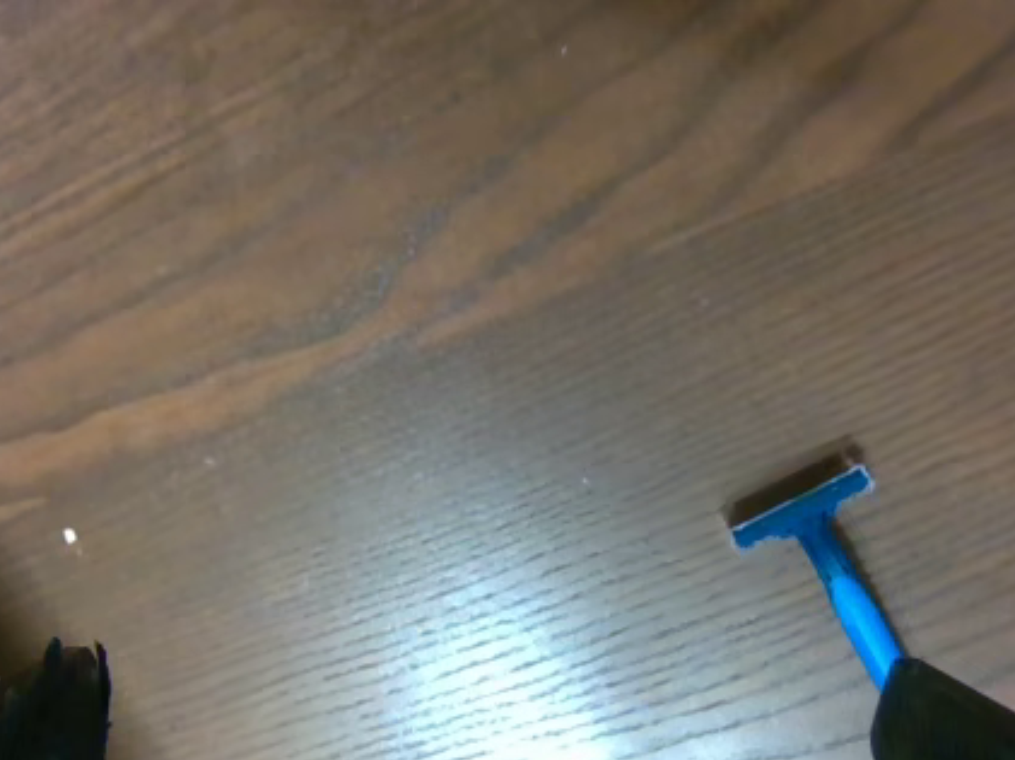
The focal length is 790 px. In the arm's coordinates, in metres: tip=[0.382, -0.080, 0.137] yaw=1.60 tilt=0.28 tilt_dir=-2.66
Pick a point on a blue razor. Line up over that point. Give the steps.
Blue razor: pixel (791, 510)
Spot straight below the gripper: (548, 458)
Gap right in the picture ≈ 0.072 m
Gap up in the picture ≈ -0.011 m
Picture right, in the arm's axes = (cos(yaw), sin(yaw)) = (cos(1.60), sin(1.60)) = (-0.029, 1.000)
Picture up, in the arm's axes = (-sin(yaw), cos(yaw)) = (-1.000, -0.029)
Move = gap right × picture right + gap up × picture up = 0.072 × (-0.029, 1.000) + (-0.011) × (-1.000, -0.029) = (0.009, 0.072) m
Target = tip + move = (0.382, -0.080) + (0.009, 0.072) = (0.391, -0.008) m
Distance to move = √(0.009² + 0.072²) = 0.073 m
Lined up before the move (within 0.02 m)? 0.073 ≥ 0.02, so no
